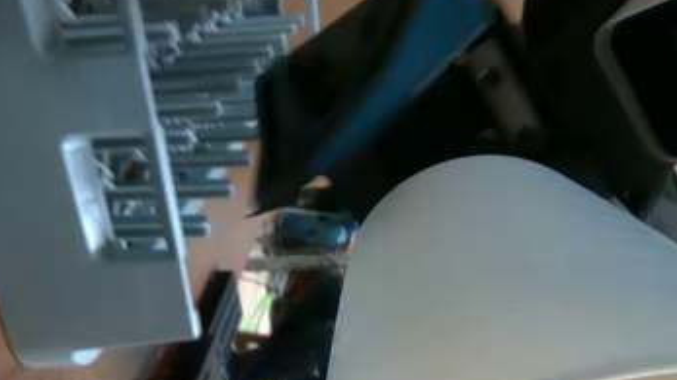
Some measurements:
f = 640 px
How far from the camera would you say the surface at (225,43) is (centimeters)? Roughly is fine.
61cm
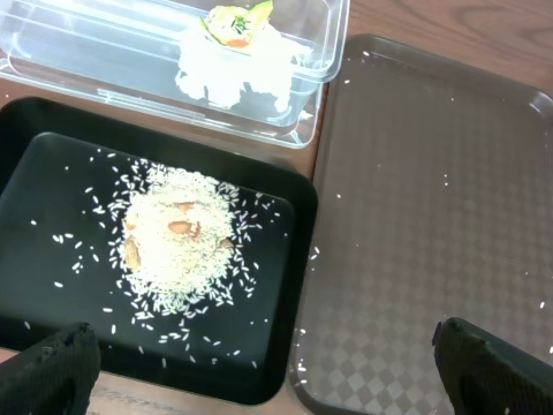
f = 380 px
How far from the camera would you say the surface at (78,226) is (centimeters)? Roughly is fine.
31cm
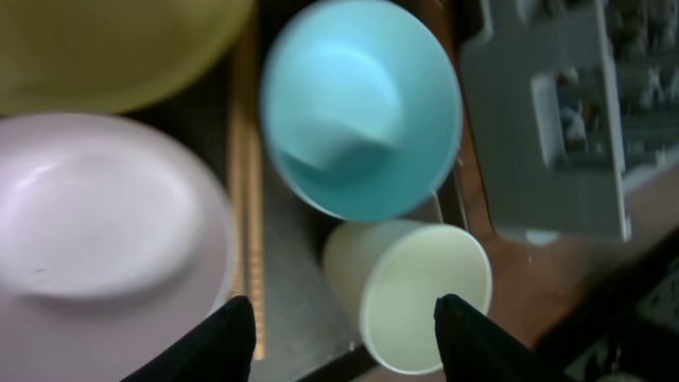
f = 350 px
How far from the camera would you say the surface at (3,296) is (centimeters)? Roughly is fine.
17cm
